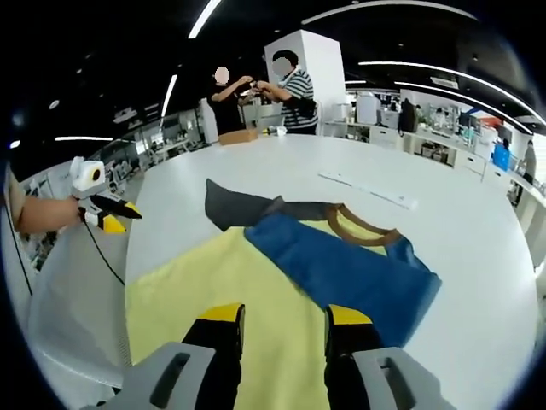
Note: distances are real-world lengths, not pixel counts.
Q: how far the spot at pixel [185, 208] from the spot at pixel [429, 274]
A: 21.4 inches.
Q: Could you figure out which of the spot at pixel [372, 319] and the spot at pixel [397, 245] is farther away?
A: The spot at pixel [397, 245].
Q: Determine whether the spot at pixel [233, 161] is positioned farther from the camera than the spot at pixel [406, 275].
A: Yes.
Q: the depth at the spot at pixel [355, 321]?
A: 3.3 inches.
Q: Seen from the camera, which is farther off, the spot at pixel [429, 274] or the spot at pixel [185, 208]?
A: The spot at pixel [185, 208].
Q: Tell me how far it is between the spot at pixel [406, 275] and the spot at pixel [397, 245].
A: 2.3 inches.
